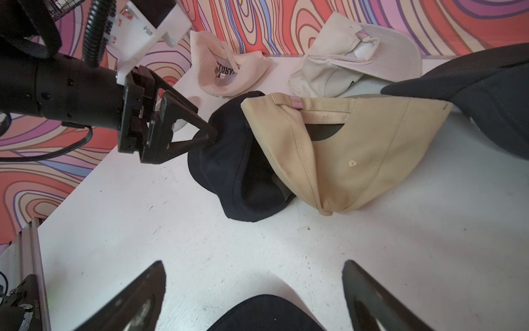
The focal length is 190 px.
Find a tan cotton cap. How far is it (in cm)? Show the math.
Location: (340, 170)
Edge pixels: (343, 210), (347, 98)
Span in the image = √((347 − 343)² + (210 − 98)²) = 112 px
Physical span ≈ 14.0 cm
Depth = focal length × physical span ÷ span in the image = 190 × 14.0 ÷ 112 = 23.8 cm
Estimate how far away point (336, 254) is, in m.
0.22
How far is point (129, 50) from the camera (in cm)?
16.1
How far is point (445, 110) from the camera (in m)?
0.18
